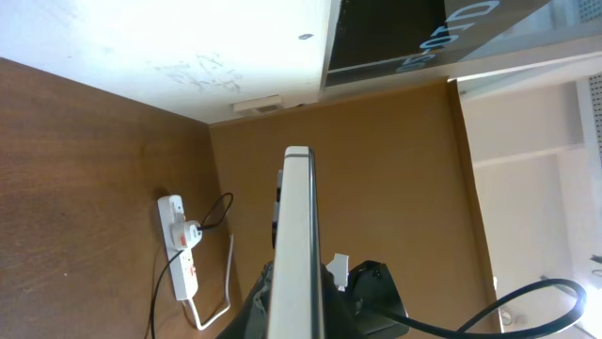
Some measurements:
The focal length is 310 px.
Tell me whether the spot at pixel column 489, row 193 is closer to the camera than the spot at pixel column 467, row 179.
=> Nope.
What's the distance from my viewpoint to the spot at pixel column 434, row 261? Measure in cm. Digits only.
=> 95.1
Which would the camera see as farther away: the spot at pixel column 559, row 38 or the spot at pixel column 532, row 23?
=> spot at pixel column 559, row 38
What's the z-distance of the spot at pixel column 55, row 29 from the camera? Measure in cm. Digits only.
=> 29.6
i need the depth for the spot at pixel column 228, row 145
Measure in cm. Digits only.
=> 100.4
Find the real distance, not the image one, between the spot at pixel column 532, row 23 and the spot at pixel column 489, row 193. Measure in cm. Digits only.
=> 207.7
